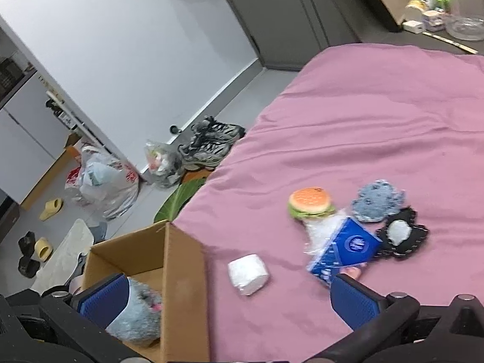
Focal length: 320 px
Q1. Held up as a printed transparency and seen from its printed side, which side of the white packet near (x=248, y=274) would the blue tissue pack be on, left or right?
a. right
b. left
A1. a

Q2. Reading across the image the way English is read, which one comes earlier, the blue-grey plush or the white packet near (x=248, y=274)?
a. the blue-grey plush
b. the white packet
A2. b

